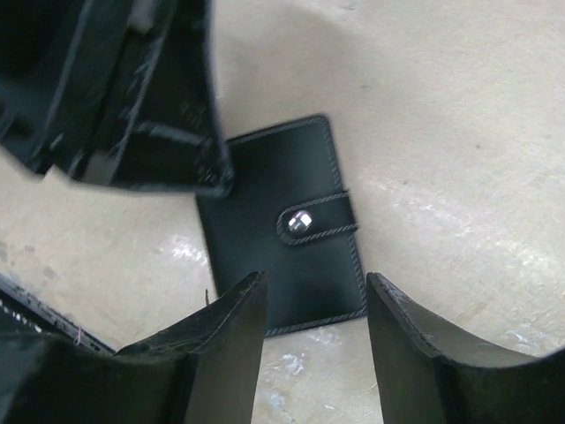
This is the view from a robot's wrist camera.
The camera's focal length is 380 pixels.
The depth of the black card holder located at column 292, row 256 is 7.9 inches.
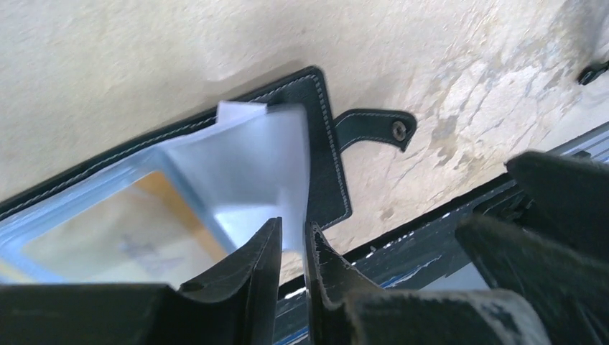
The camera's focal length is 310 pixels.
The depth of the pale sheet located at column 248, row 165 is 5.6 inches.
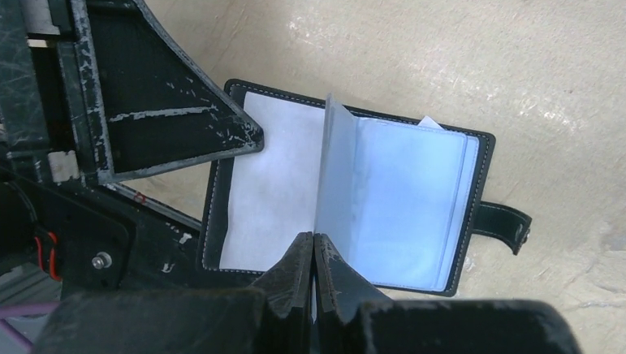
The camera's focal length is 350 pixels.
The depth of the spot at column 196, row 183 is 10.0 inches.
